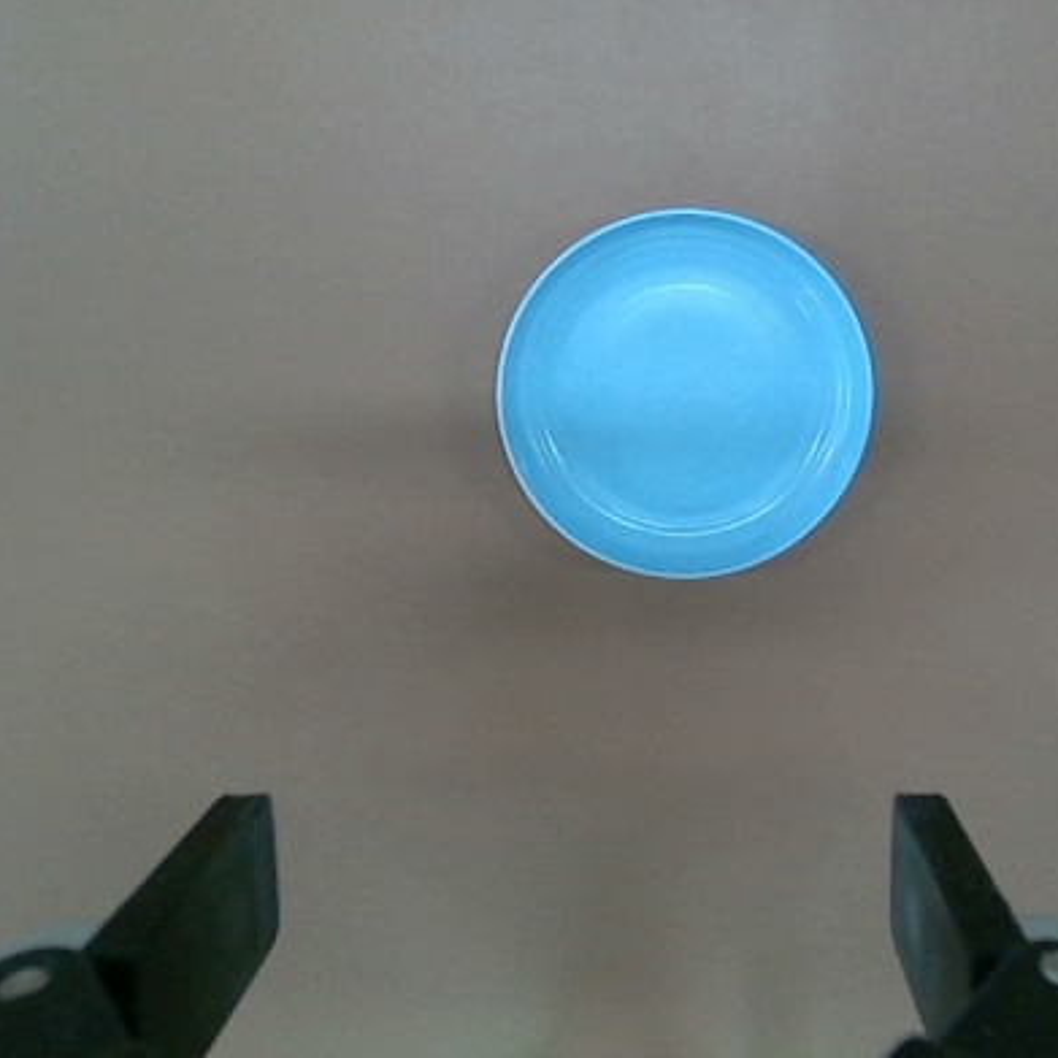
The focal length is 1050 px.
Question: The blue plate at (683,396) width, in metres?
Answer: Approximately 0.196 m.

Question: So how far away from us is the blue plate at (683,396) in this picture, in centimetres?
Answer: The blue plate at (683,396) sits about 57.0 cm away.

